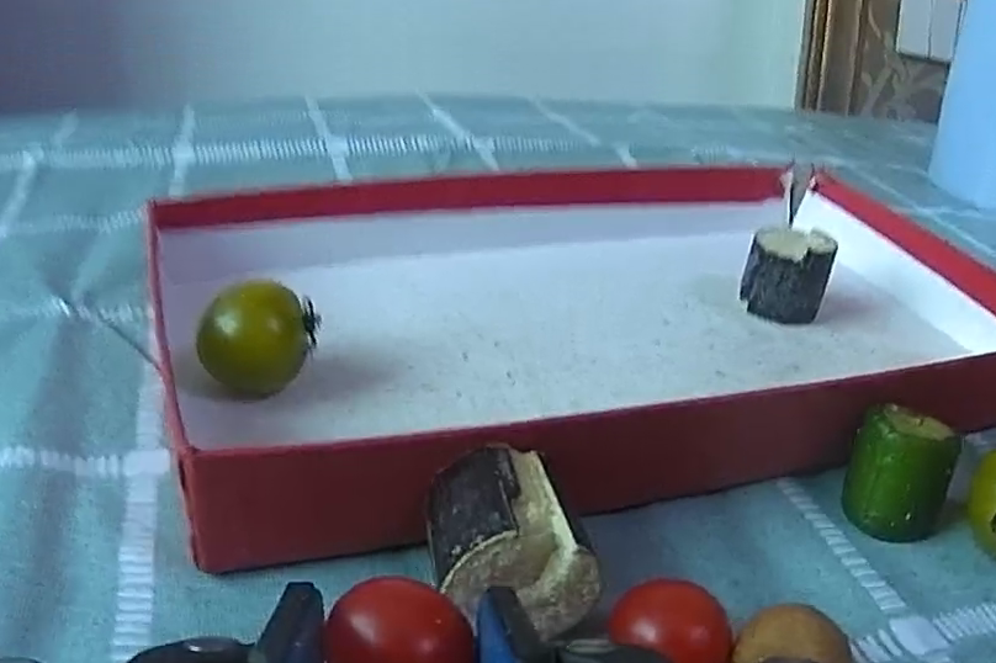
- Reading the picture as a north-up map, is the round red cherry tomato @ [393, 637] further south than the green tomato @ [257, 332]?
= yes
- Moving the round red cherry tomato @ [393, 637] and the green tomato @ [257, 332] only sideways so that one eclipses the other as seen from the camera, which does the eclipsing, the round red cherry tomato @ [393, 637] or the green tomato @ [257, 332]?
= the round red cherry tomato
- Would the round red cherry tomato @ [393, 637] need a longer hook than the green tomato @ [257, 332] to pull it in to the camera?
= no
